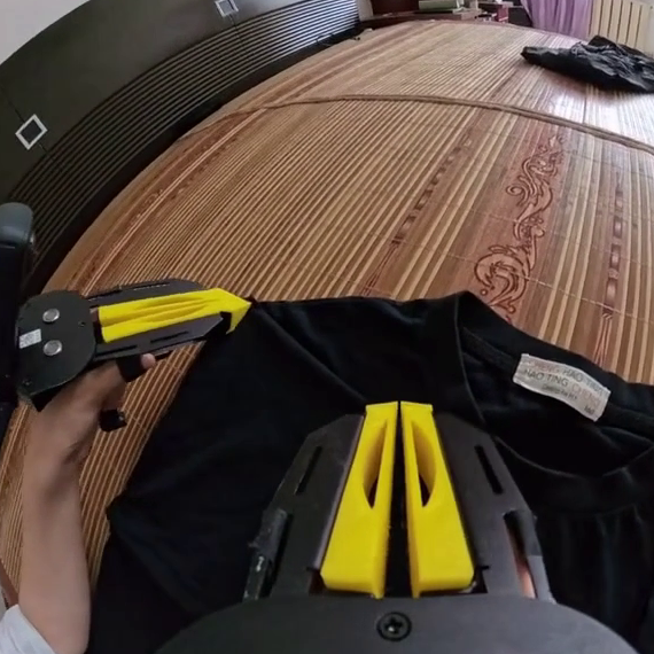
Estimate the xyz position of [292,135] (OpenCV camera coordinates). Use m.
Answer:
(-0.118, -0.527, 0.834)

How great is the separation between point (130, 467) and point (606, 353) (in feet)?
2.445

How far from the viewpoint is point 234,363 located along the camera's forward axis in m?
0.477

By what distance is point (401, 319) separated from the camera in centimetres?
40.0

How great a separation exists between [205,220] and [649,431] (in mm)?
900

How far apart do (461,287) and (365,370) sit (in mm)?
174

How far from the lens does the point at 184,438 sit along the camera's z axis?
44.5cm

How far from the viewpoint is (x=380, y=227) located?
0.526 metres

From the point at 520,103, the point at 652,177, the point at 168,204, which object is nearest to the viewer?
the point at 652,177

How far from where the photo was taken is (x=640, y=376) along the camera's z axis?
0.849ft

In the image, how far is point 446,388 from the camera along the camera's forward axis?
337 millimetres

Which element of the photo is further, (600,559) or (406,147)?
(406,147)

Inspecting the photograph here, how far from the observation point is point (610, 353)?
0.289 m

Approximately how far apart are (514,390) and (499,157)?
47.5cm

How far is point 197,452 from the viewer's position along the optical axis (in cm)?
42.8

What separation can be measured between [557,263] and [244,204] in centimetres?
63.6

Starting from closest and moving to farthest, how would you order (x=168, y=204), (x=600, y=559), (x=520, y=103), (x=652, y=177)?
(x=600, y=559) → (x=652, y=177) → (x=520, y=103) → (x=168, y=204)

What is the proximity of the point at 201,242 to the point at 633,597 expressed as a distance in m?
0.924

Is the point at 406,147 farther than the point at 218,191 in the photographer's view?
No

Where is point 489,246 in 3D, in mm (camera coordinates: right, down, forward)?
(233, -126, 431)

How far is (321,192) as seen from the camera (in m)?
0.635

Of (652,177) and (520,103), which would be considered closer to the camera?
(652,177)

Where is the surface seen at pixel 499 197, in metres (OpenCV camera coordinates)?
(0.277, -0.227, 0.472)
